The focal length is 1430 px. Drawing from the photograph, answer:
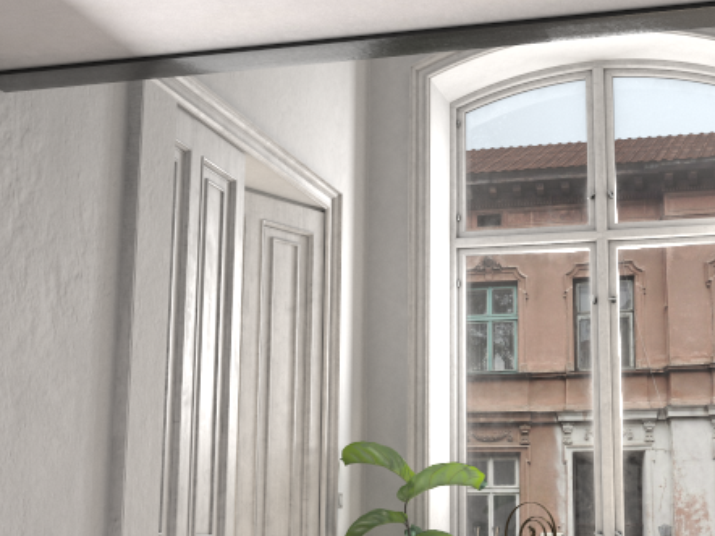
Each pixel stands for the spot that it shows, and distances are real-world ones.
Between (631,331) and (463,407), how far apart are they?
1050 mm

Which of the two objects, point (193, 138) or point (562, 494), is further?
point (562, 494)

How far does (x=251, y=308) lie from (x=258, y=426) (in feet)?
1.86

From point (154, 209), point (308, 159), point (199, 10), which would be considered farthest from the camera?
point (308, 159)

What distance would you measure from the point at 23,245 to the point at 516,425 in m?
4.24

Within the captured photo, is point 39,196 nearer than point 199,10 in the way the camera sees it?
No

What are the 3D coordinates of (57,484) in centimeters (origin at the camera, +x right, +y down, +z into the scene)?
(-97, 70, 466)

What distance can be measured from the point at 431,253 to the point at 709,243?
156cm

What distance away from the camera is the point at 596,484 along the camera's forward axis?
794 cm

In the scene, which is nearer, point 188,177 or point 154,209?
point 154,209

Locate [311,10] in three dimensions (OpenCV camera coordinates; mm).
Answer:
(-121, -678, 3766)

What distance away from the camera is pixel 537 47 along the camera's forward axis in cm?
812

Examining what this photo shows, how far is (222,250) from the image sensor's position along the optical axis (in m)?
6.14

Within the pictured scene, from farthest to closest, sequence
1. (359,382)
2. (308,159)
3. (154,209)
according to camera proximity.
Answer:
(359,382) > (308,159) > (154,209)

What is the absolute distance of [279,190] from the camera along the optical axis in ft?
23.2

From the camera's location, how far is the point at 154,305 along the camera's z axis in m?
5.41

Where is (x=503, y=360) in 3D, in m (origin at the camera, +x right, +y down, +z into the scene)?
(0.84, 0.53, 8.25)

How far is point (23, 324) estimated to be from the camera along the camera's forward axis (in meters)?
4.49

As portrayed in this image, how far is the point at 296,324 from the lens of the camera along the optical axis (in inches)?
283

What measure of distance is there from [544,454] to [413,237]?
1.43 metres

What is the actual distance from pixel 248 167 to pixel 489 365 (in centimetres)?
228

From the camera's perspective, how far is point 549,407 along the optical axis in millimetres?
8117

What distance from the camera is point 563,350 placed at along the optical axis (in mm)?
8153
